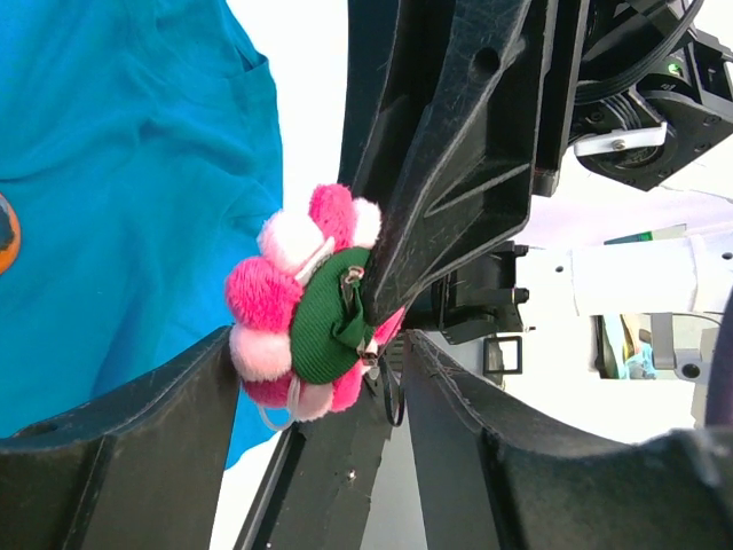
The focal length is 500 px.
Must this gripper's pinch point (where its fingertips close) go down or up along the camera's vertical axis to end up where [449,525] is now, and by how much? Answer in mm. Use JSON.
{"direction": "down", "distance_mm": 25}

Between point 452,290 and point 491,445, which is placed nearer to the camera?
point 491,445

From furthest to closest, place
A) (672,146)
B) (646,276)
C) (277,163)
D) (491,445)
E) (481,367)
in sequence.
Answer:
(481,367) > (646,276) > (277,163) > (672,146) > (491,445)

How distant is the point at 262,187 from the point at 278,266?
0.232m

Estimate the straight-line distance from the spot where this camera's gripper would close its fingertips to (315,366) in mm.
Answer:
13

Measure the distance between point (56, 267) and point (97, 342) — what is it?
4.0cm

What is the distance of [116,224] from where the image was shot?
0.244 metres

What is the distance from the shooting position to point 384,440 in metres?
0.519

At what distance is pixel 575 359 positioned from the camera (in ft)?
8.758

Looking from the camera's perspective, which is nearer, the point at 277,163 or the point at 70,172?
the point at 70,172

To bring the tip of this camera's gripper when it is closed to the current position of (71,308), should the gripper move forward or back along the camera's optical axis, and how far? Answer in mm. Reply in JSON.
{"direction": "forward", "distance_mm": 71}

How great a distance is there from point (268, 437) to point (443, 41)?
276 mm

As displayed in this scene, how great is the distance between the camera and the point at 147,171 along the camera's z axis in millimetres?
263

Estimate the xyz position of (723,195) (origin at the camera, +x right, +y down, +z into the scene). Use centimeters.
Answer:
(21.2, -4.7, 30.5)

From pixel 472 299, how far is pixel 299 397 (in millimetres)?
351

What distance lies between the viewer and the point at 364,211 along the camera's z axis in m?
0.138

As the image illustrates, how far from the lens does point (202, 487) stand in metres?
0.105

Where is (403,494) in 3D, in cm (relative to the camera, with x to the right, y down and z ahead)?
(4.1, 24.4, 55.1)

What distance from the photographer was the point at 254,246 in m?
0.345

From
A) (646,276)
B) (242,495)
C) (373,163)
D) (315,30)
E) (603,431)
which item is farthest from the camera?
(603,431)

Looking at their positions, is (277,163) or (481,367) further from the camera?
(481,367)

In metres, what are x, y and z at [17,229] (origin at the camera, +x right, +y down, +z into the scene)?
(-0.147, -0.019, 0.200)

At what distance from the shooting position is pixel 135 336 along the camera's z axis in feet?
0.803

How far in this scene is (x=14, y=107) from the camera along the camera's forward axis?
0.668 ft

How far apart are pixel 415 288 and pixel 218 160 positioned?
202 millimetres

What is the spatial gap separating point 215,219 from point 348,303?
18.9cm

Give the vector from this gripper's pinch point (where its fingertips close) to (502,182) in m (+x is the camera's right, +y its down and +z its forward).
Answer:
(0.062, -0.052, 0.032)
